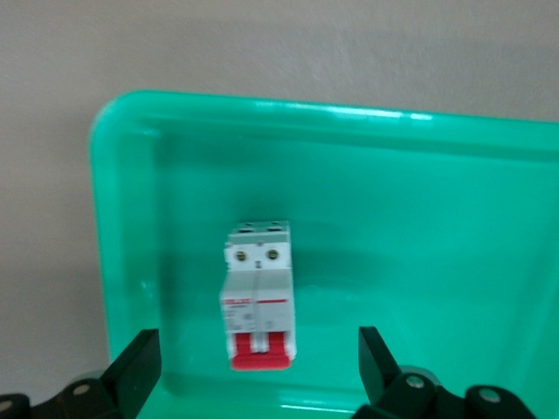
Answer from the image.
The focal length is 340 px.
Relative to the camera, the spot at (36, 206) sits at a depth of 232 millimeters.
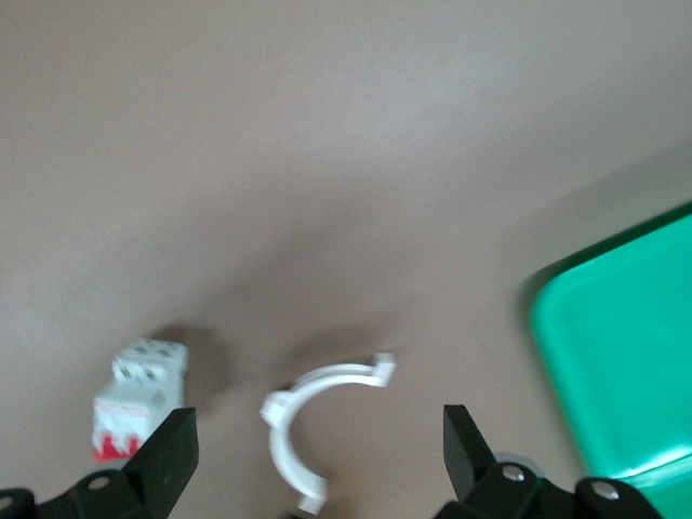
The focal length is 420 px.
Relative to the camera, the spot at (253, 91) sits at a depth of 294 millimeters.
